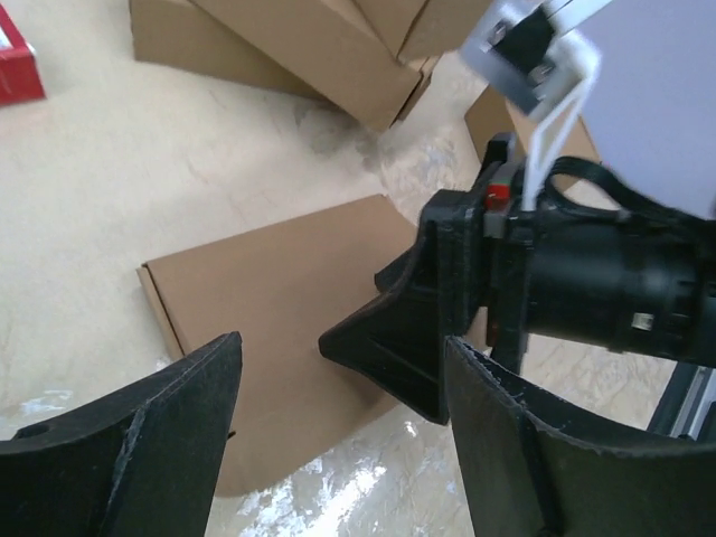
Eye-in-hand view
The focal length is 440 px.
**Question:** Once the photo is flipped top to bottom, which side of the frame holds the red carton at (x=20, y=84), left or right?
**Answer:** left

**Question:** If the picture stays fixed, which way must the frame move to put the red carton at (x=20, y=84) in the centre, right or left?
**Answer:** left

